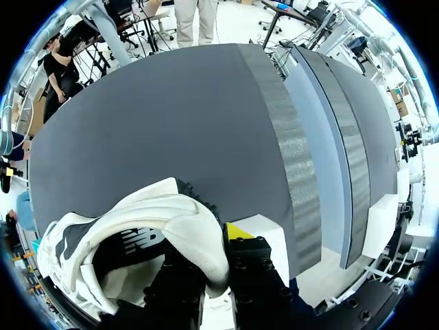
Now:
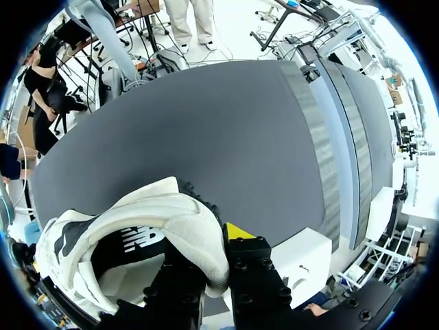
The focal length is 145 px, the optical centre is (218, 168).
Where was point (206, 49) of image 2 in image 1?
hidden
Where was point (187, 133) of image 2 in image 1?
[136, 97]
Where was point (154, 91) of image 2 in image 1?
[125, 72]
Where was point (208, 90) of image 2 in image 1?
[162, 67]
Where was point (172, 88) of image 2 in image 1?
[137, 68]
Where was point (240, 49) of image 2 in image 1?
hidden
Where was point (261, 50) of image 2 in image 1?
hidden
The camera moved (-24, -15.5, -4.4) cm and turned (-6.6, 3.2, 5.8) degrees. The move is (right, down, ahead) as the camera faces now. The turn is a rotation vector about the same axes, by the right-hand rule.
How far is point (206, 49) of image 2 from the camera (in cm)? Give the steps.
Match in image 1: hidden, so can't triangulate
Depth ≈ 119.3 cm
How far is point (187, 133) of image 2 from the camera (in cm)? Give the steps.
Match in image 1: (136, 97)
Lens distortion: too large to triangulate
Depth ≈ 39.8 cm
